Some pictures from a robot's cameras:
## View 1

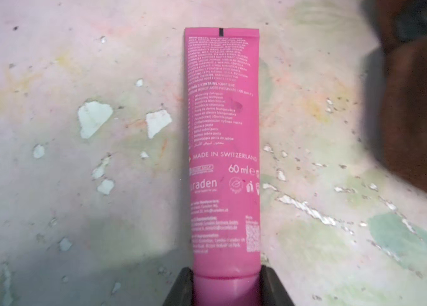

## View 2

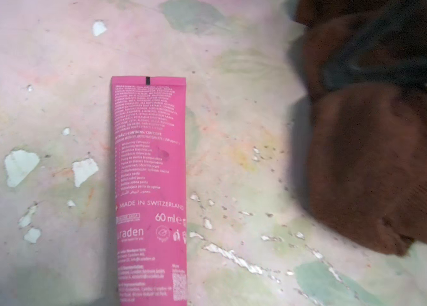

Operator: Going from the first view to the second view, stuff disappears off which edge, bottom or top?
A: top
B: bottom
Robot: B: bottom
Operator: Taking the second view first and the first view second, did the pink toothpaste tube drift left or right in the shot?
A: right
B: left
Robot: A: right
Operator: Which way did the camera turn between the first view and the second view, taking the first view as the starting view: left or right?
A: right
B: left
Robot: A: right
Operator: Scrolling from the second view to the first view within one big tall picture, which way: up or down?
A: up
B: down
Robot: B: down
